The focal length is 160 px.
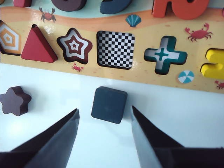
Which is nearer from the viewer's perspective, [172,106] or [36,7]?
[36,7]

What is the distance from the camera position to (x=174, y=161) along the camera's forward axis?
4.4cm

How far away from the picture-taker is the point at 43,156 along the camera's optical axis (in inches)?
2.58

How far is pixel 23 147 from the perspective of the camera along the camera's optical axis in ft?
0.216

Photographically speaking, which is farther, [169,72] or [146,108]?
[146,108]

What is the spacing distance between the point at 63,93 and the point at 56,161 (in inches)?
4.37

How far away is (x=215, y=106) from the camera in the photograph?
6.01 inches

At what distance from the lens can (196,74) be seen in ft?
0.457

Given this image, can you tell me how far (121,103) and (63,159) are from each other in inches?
3.13

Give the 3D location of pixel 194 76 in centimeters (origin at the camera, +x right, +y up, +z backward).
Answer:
(7.1, 0.6, -14.1)

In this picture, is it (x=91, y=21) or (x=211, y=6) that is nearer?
(x=211, y=6)

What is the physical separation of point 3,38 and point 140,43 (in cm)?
14.2

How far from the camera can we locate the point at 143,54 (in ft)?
0.459

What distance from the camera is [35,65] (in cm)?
17.3

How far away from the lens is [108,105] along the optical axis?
0.520 ft

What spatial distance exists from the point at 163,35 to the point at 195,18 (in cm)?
2.4

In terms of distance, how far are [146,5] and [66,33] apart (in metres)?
0.073

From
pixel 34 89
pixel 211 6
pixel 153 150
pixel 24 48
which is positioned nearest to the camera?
pixel 153 150

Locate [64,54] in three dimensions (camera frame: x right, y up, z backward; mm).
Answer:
(-49, 29, -161)

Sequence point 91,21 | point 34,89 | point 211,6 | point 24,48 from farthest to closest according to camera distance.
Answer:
point 34,89 > point 24,48 > point 91,21 > point 211,6

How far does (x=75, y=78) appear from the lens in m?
0.173

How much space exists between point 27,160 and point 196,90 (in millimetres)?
145

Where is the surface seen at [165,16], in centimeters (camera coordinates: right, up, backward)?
(4.0, 5.1, -12.2)
